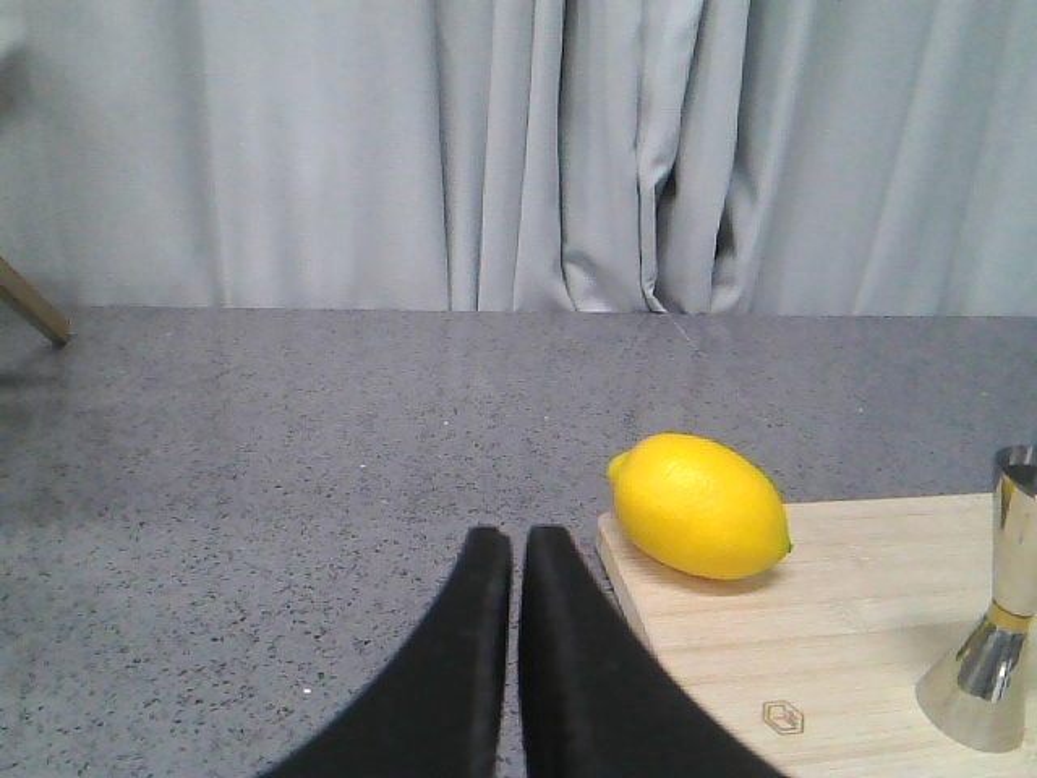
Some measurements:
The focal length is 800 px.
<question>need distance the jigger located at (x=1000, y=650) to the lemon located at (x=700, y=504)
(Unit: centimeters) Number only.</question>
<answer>12.6</answer>
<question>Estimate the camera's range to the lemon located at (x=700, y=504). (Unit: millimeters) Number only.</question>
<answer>368</answer>
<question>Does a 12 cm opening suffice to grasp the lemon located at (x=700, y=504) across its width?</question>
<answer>yes</answer>
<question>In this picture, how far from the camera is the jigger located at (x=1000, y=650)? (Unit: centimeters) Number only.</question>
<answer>31.4</answer>
